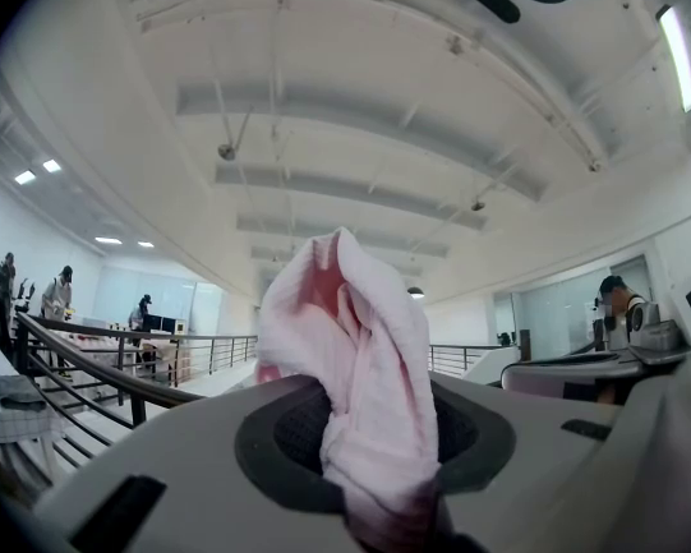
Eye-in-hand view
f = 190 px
The depth of pixel [457, 277] is 14.9 feet.
Depth comparison of pixel [465, 157] and pixel [199, 268]: the farther is pixel [199, 268].
From the look of it, pixel [291, 142] is 8.0 feet from the camera.
From the camera's viewpoint, the closer of pixel [428, 215] and pixel [528, 141] is pixel [528, 141].
The image puts pixel [438, 240] at a depth of 15.2 feet.
